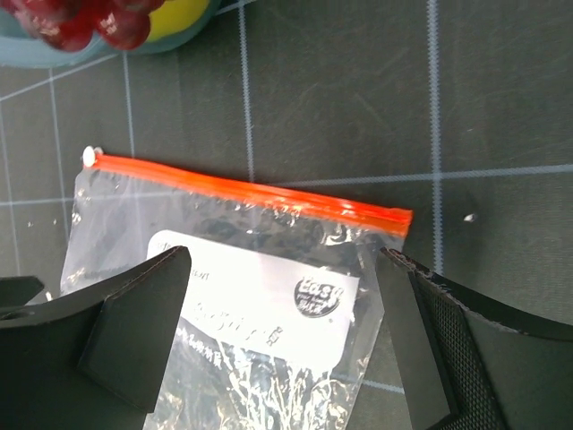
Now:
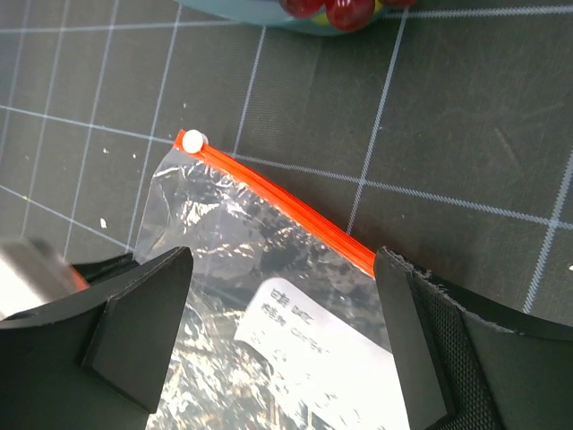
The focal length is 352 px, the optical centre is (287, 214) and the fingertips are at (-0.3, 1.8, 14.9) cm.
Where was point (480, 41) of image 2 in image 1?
[315, 8]
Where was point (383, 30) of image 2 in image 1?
[226, 25]
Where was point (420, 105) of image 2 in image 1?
[281, 91]
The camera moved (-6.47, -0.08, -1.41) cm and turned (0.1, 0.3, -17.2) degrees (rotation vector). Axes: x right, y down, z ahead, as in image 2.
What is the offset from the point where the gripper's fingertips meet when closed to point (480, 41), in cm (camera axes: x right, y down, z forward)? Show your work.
Same point in image 1: (315, 8)
Lens distortion: small
Without the rotation = (315, 8) rotated by (-0.1, -0.3, 17.2) degrees = (373, 26)
Shift in x = 373 − 480 = -107 px
Pixels from centre = 373 − 287 = 86 px
Depth = (focal length × move right − pixels from centre × move ahead) / shift = (352 × (-6.47) − 86 × (-1.41)) / (-107) = (-2277.44 − (-121.26)) / (-107) = -2156.18 / (-107) = 20.2 cm
Right of the camera ≈ 11.2 cm
Down from the camera ≈ -10.1 cm
From the fingertips = (right, down, depth) − fingertips = (11.2, -10.1, 20.2) − (-0.3, 1.8, 14.9) = (11.5, -11.9, 5.3) cm
Between the fingers? no
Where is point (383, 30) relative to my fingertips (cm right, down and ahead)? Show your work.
Same point in image 1: (226, 25)
Lens distortion: small
Without the rotation = (226, 25) rotated by (-0.1, -0.3, 17.2) degrees = (283, 16)
Shift in x = 283 − 383 = -100 px
Pixels from centre = 283 − 287 = -4 px
Depth = (focal length × move right − pixels from centre × move ahead) / shift = (352 × (-6.47) − (-4) × (-1.41)) / (-100) = (-2277.44 − 5.64) / (-100) = -2283.08 / (-100) = 22.8 cm
Right of the camera = (x − centre x) × depth / focal length = (383 − 287) × 22.8 / 352 = 6.2 cm
Down from the camera = (y − centre y) × depth / focal length = (30 − 214) × 22.8 / 352 = -11.9 cm
From the fingertips = (right, down, depth) − fingertips = (6.2, -11.9, 22.8) − (-0.3, 1.8, 14.9) = (6.5, -13.7, 7.9) cm
Between the fingers? no
